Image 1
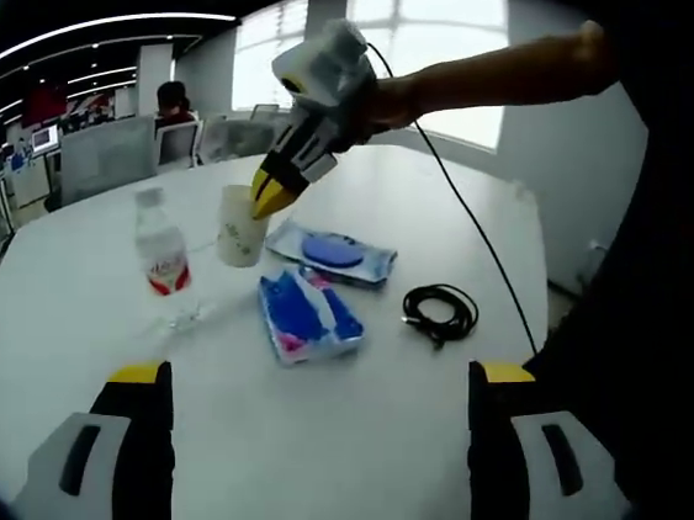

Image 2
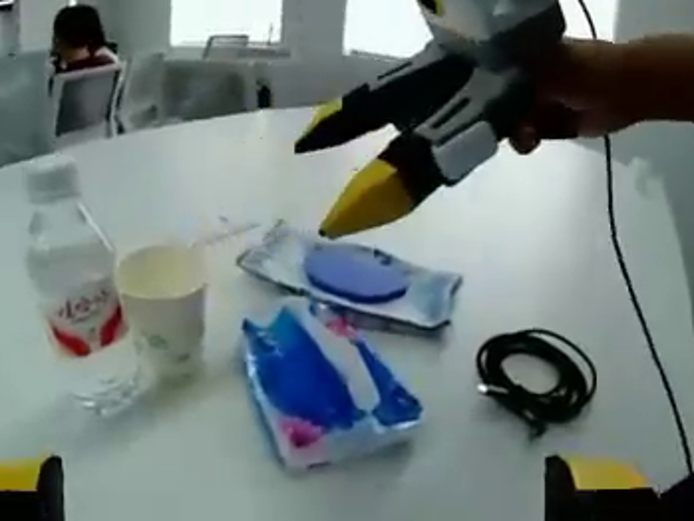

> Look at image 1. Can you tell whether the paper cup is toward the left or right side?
left
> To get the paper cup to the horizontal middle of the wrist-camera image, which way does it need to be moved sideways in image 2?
right
